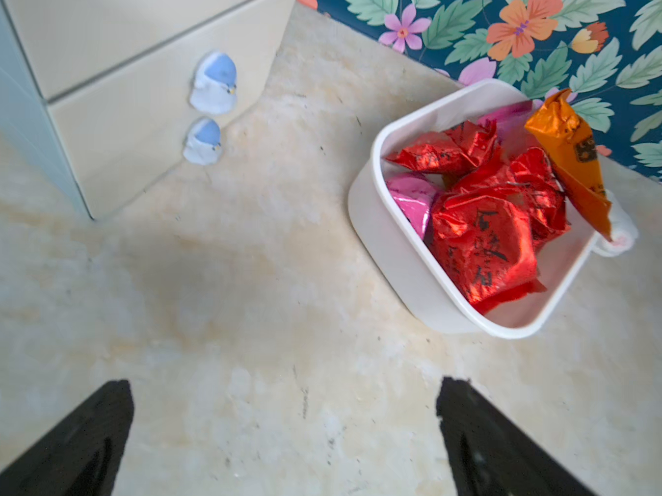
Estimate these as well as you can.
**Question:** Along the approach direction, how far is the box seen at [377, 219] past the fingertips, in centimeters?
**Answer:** Estimated 14.9 centimeters.

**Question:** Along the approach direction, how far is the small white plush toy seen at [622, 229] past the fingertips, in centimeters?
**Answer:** Estimated 23.3 centimeters.

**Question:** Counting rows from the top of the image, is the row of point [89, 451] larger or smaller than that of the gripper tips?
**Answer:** The row number is larger for point [89, 451].

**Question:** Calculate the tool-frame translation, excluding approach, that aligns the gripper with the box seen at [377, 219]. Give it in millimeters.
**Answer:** Aligning the claw with the box seen at [377, 219] in the gripper frame takes 61 millimeters to the right and 27 millimeters down.

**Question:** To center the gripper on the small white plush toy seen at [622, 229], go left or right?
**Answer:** Should be right.

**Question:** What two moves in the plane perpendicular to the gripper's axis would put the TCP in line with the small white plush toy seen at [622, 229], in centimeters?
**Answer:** Move the gripper 34.2 centimeters to the right and 8.3 centimeters down.

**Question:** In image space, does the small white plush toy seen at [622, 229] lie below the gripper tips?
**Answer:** No.

